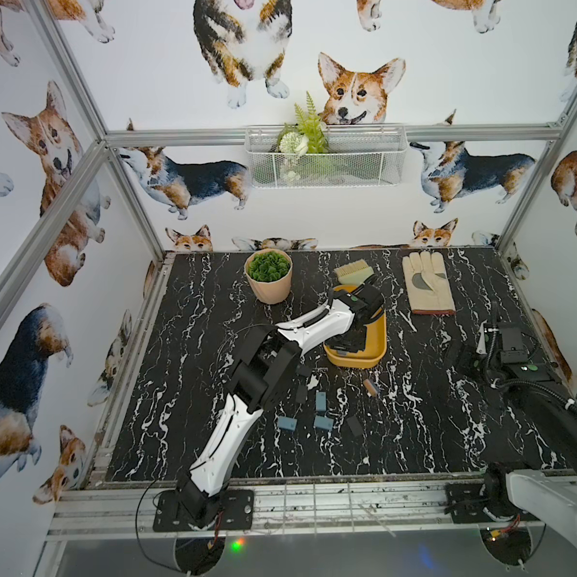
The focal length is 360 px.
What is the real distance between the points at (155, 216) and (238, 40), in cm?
59.0
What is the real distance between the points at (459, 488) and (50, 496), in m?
0.85
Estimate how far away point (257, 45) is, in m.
0.81
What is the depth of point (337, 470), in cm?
80.7
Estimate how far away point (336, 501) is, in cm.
76.9
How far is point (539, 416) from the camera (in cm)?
55.9
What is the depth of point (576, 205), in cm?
94.1
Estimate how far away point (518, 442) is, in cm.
84.3
